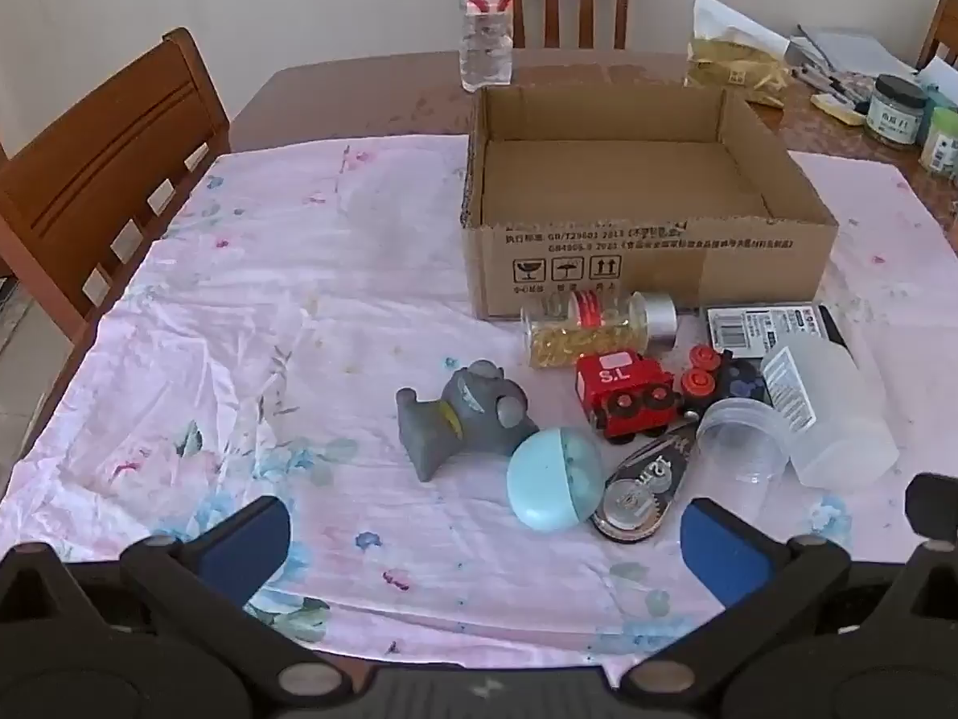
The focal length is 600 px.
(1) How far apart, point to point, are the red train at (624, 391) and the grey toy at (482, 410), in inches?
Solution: They're about 3.2in apart.
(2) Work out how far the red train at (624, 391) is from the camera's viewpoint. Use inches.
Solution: Roughly 13.0in from the viewpoint.
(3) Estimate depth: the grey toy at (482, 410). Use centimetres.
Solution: Around 31.3cm.
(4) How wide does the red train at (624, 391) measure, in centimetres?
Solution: About 5.3cm across.
